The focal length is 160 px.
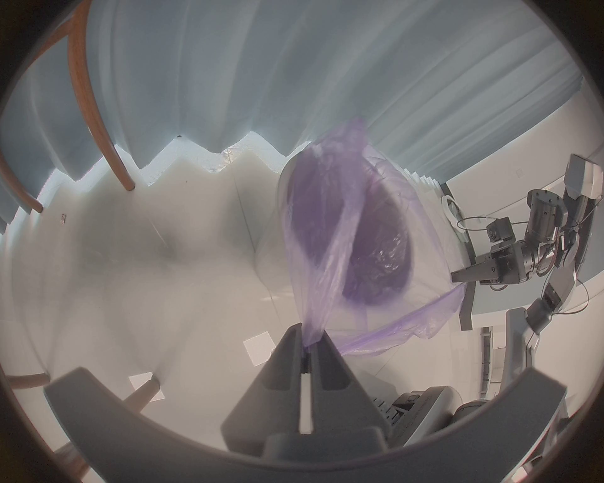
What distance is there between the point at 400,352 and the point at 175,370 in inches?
26.05

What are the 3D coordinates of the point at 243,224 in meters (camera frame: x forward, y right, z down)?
(0.375, -0.139, -0.042)

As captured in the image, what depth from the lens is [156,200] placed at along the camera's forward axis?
0.946 feet

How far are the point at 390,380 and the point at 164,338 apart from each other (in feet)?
2.15

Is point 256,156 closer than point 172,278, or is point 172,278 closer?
point 172,278

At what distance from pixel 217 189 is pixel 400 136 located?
2.498ft

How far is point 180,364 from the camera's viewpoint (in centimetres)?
22.7

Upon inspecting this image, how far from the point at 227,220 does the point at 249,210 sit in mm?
60

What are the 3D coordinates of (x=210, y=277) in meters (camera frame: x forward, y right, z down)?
(0.307, -0.190, 0.074)

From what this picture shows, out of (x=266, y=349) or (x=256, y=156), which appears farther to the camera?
(x=256, y=156)

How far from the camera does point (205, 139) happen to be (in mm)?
321

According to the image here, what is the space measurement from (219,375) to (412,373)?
26.87 inches

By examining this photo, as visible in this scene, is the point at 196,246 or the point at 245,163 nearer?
the point at 196,246

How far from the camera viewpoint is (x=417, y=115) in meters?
0.47

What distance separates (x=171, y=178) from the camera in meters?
0.32

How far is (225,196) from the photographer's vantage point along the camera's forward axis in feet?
1.22

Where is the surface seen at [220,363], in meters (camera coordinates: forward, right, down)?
(0.266, -0.168, 0.250)

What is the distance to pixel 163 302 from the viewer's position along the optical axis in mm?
248

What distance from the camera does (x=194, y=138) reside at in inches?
12.75

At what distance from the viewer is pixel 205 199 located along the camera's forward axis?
0.35 m

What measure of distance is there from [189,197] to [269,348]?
0.39 m
